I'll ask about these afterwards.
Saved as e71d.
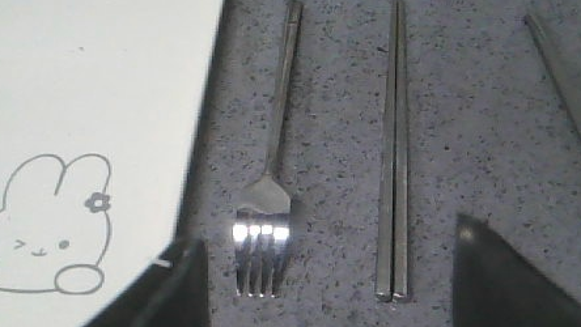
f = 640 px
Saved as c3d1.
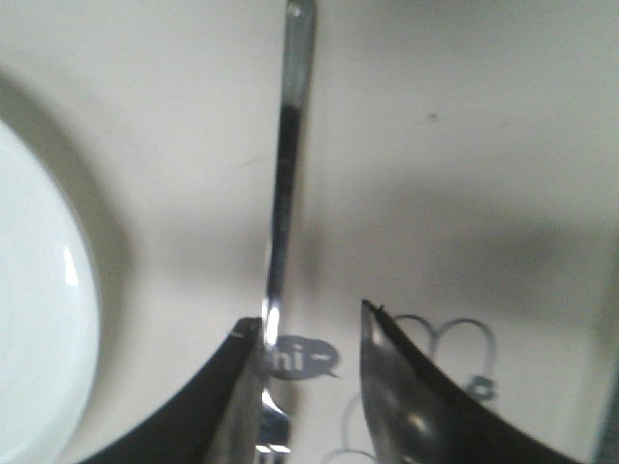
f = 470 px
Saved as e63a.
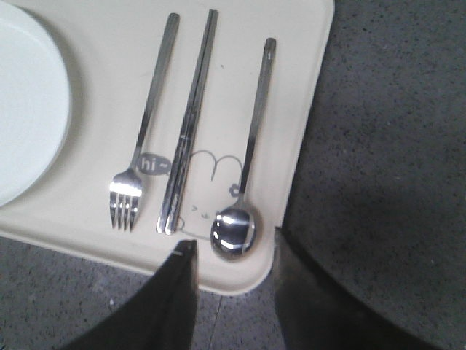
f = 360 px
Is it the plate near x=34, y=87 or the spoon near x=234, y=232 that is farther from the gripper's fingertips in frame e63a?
the plate
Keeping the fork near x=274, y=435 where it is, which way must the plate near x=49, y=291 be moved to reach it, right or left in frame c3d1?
right
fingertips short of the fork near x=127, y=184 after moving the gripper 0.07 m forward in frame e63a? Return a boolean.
true
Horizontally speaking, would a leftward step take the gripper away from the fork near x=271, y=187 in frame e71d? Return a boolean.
false
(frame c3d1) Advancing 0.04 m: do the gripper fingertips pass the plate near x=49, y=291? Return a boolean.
false
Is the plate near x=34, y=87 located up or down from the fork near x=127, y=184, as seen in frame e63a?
up
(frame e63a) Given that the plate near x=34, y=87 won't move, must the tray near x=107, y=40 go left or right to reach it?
left
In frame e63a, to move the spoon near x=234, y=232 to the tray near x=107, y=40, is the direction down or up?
up
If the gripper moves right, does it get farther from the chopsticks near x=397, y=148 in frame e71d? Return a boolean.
false
